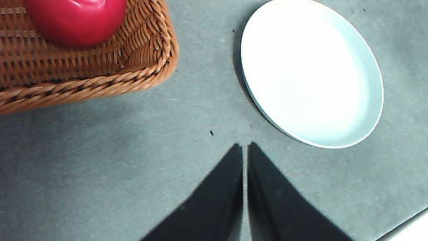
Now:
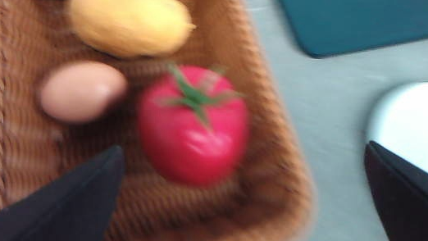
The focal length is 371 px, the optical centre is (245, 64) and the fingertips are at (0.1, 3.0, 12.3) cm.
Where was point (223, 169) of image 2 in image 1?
[101, 27]
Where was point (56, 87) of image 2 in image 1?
out of view
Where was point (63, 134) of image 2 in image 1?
out of view
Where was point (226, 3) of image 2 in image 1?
out of view
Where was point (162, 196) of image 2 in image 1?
[45, 58]
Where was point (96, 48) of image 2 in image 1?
out of view
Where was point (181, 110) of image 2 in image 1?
out of view
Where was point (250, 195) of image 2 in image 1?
[127, 64]
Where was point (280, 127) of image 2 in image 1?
[153, 2]
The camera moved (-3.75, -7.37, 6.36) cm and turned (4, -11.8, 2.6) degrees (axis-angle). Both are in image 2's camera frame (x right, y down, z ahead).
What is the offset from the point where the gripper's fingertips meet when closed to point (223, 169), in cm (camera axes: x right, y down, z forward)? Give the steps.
Same point in image 1: (101, 27)
Lens distortion: small
Corrected for the turn = (101, 27) rotated by (-4, 11.8, -2.6) degrees = (183, 59)
Disparity in y = 59 - 169 = -110 px
Pixels from centre = 59 - 64 = -5 px
Depth = (focal length * move down - pixels from centre * move ahead) / disparity = (371 * (-7.37) - (-5) * 6.36) / (-110) = (-2734.27 - (-31.8)) / (-110) = -2702.47 / (-110) = 24.6 cm
Right of the camera = (x - centre x) * depth / focal length = (223 - 245) * 24.6 / 371 = -1.5 cm
Down from the camera = (y - centre y) * depth / focal length = (169 - 64) * 24.6 / 371 = 7.0 cm
Offset = (right, down, depth) - fingertips = (-1.5, 7.0, 24.6) - (0.1, 3.0, 12.3) = (-1.6, 4.0, 12.3) cm
Is that point where the fingertips would close? no
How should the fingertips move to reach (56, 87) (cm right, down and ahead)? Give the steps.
Same point in image 1: out of view, so can't triangulate
Depth: about 26.6 cm
Right of the camera: about -13.4 cm
Down from the camera: about 1.6 cm
Offset = (right, down, depth) - fingertips = (-13.4, 1.6, 26.6) - (0.1, 3.0, 12.3) = (-13.5, -1.4, 14.3) cm
Is that point where the fingertips would close? no
